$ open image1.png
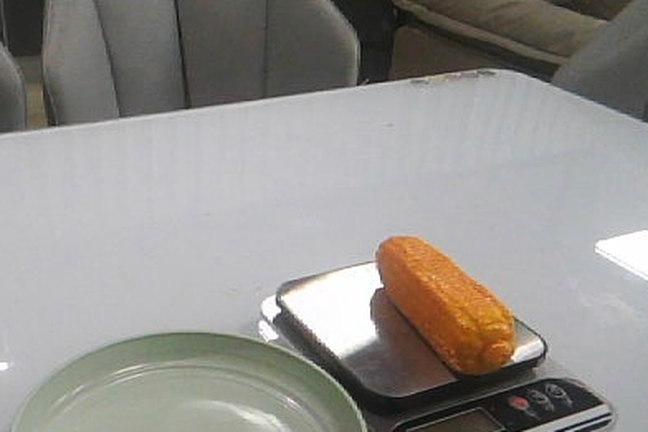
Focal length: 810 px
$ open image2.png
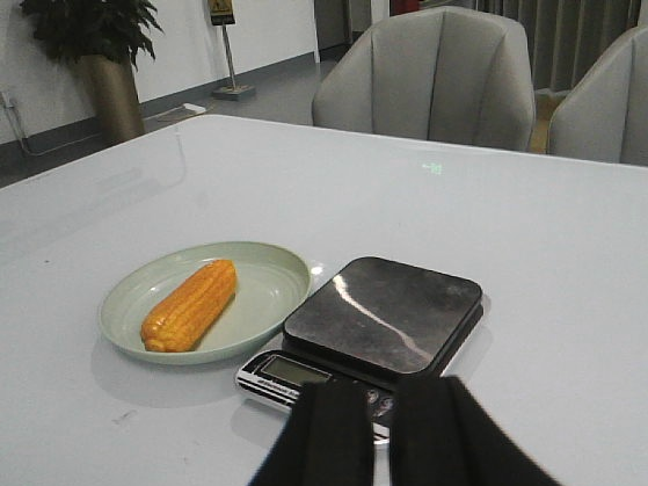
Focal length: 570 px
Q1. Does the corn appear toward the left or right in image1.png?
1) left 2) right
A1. 2

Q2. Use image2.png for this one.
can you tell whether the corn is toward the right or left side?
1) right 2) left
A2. 2

